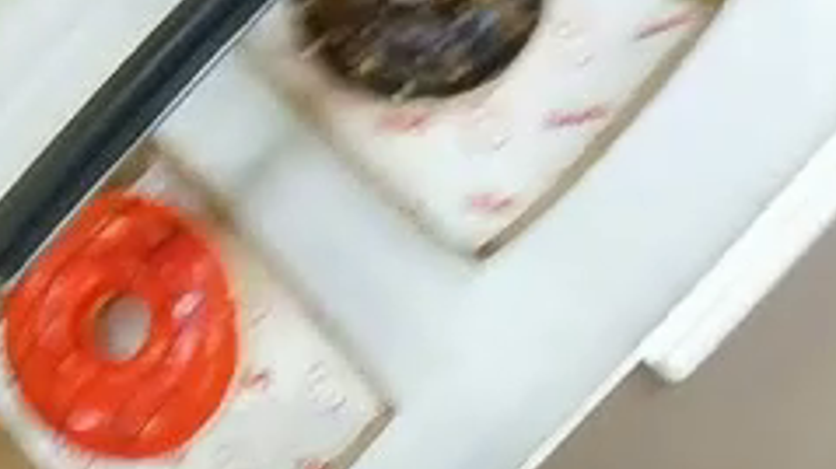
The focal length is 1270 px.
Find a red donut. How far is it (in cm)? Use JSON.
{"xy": [145, 400], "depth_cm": 42.8}
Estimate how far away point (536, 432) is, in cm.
42.8
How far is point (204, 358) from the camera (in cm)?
42.7
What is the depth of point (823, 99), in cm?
41.9
